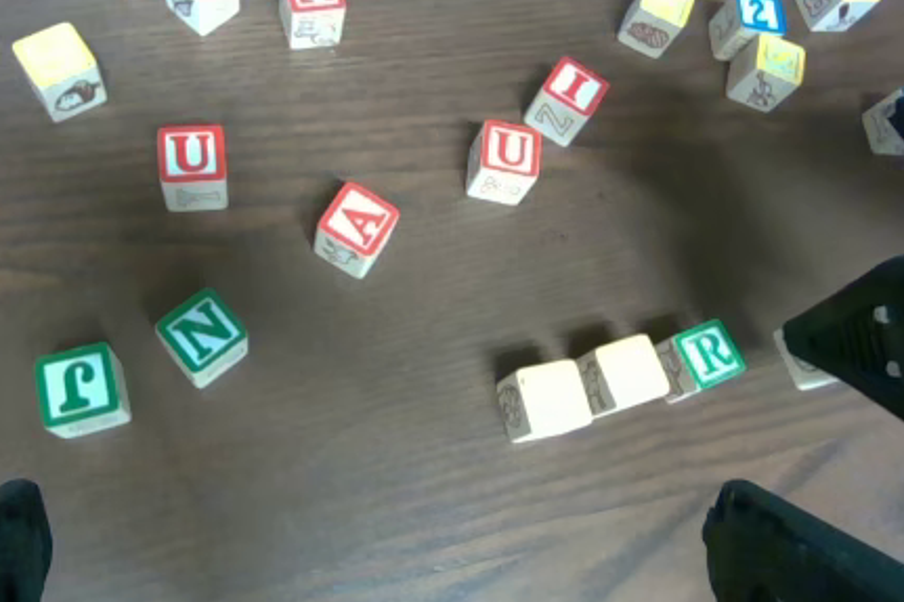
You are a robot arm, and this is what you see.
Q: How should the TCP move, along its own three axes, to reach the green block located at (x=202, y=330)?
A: The TCP reaches the green block located at (x=202, y=330) after a tool-frame translation of 7.1 cm left, 7.4 cm down and 18.0 cm forward.
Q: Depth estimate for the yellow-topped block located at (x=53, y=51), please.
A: Maybe 32.4 cm.
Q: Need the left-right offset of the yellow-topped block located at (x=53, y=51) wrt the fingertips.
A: Roughly 15.2 cm left.
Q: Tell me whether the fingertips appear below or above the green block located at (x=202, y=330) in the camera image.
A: The fingertips appear below the green block located at (x=202, y=330) in the camera image.
